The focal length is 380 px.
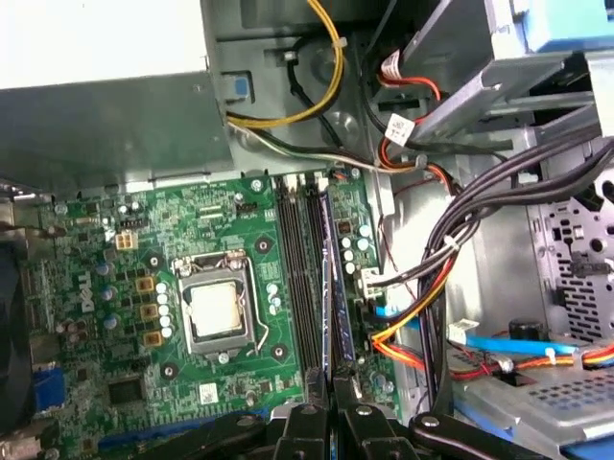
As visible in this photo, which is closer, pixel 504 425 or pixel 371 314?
pixel 504 425

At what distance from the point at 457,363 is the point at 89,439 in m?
0.241

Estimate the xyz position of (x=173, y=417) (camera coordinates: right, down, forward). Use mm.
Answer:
(-89, 123, 254)

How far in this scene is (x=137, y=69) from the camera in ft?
0.418

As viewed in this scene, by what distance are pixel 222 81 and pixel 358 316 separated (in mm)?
198

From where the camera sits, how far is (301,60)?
0.292 meters

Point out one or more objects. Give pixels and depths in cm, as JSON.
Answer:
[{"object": "processor", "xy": [218, 310], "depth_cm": 25.6}, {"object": "motherboard", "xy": [126, 241], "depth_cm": 25.5}]

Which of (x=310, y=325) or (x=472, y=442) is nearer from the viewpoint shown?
(x=472, y=442)

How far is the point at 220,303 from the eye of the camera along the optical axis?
256 millimetres

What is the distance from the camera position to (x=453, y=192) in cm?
24.7

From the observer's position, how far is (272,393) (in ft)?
0.862

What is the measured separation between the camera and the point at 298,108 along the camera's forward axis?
289 millimetres

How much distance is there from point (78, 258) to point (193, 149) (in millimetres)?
115

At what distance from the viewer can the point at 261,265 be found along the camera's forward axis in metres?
0.268

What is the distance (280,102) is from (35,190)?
0.179 metres

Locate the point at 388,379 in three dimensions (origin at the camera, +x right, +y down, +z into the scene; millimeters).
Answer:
(59, 104, 273)

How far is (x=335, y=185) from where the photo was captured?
0.278 m

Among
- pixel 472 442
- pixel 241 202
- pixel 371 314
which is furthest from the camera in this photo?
pixel 241 202
